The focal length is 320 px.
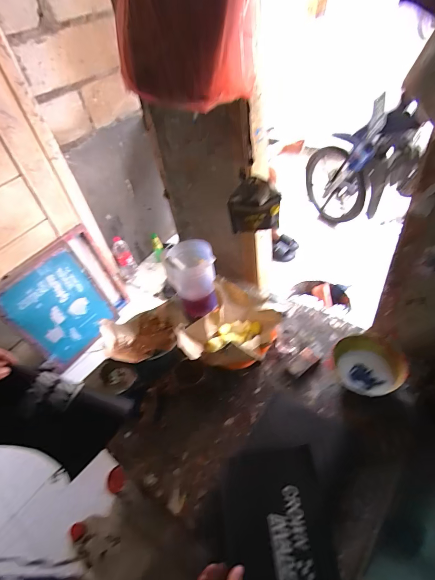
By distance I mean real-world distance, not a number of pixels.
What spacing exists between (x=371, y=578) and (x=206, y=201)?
4.892ft

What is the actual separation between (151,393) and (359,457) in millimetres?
531

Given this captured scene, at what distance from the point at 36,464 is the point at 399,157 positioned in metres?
2.550

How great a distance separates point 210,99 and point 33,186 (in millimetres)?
1384

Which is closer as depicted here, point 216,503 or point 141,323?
point 216,503

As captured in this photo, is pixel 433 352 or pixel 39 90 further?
pixel 39 90

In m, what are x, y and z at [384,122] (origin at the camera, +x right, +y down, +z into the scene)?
(0.905, -0.887, 1.742)

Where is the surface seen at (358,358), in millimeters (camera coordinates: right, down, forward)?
(378, 184, 821)

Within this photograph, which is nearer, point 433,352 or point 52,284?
point 433,352

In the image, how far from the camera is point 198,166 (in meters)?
1.038

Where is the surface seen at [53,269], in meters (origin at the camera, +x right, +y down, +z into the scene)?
(-0.868, -0.096, 1.781)

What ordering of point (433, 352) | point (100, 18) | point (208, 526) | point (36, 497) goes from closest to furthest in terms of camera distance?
point (208, 526)
point (433, 352)
point (36, 497)
point (100, 18)

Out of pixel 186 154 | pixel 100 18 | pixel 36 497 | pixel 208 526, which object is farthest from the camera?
pixel 100 18

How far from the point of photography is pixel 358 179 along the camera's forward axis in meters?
2.209

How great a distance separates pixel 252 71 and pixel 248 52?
0.029 meters

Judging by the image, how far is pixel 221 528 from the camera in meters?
0.647

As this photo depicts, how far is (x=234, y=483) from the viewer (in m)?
0.688

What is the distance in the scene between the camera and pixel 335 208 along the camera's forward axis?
256.1cm

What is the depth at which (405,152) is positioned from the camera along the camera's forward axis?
1847mm

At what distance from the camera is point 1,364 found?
504 millimetres

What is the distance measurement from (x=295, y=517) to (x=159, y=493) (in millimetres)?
299

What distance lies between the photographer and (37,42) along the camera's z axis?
1712mm

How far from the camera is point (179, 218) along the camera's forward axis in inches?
50.13
